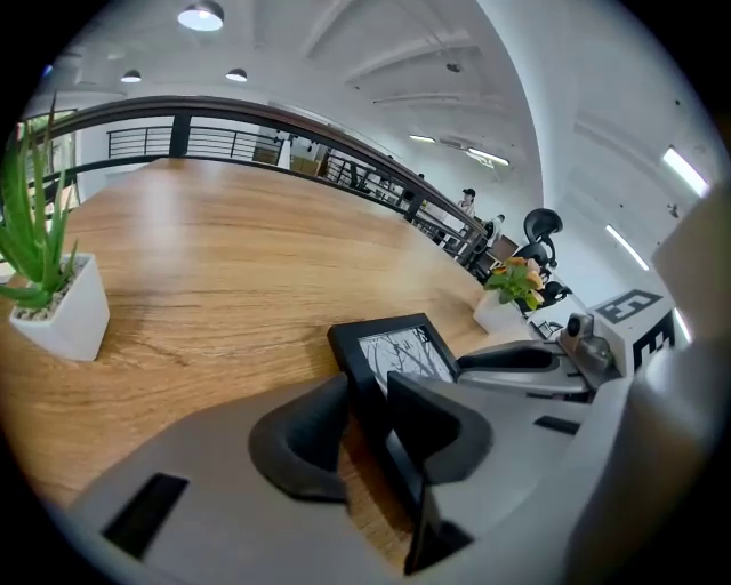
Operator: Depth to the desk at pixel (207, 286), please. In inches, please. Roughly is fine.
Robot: Approx. 4 inches
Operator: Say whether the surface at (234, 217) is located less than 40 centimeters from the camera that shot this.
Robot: Yes
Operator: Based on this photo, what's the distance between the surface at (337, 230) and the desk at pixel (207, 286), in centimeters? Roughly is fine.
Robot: Approx. 23 centimeters
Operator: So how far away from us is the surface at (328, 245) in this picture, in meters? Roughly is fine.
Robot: Approx. 0.25 meters
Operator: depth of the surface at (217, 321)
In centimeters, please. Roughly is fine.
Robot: Approx. 10 centimeters
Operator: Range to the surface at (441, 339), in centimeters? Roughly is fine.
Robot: Approx. 15 centimeters
